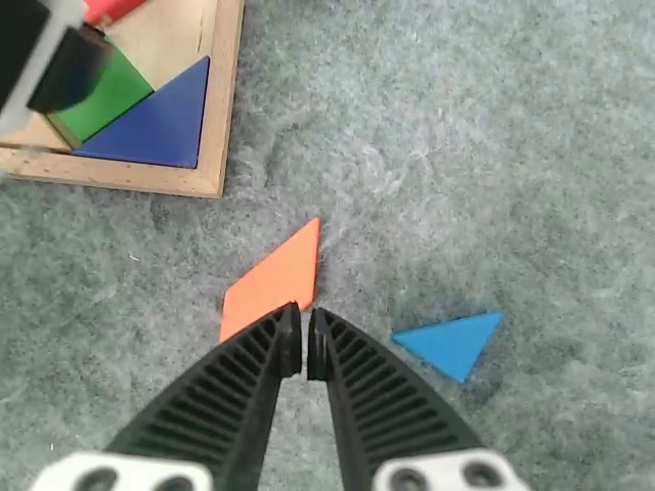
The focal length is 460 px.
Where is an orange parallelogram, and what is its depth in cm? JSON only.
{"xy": [274, 278], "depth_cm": 18.5}
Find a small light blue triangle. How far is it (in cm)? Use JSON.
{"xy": [451, 342], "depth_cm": 19.2}
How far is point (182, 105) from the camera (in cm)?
18.9
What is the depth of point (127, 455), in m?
0.07
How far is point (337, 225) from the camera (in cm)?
19.8
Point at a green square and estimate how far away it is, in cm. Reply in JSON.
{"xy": [101, 97], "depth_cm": 18.3}
